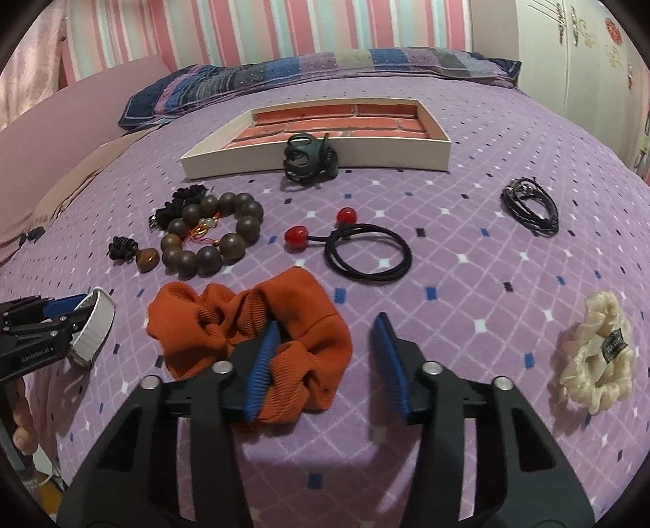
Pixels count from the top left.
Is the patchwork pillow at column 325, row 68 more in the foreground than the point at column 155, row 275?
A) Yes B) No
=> B
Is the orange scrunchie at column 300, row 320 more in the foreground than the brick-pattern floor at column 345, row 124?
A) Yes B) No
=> A
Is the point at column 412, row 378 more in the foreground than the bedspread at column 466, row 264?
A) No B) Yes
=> B
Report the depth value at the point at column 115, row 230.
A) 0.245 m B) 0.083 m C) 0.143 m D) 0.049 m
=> A
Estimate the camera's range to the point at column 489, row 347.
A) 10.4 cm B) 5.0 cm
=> A
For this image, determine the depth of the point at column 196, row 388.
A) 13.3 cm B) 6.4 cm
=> B
